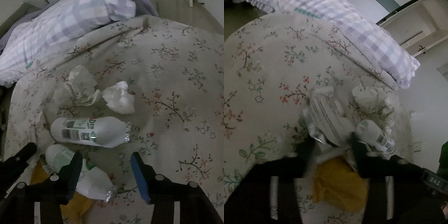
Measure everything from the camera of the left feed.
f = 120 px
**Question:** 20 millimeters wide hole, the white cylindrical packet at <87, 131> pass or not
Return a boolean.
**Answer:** false

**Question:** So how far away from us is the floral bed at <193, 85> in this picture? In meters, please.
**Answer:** ~0.143 meters

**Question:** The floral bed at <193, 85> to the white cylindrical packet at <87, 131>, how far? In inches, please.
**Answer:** ~6.8 inches

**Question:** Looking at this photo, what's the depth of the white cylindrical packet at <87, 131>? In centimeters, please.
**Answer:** ~13.6 centimeters

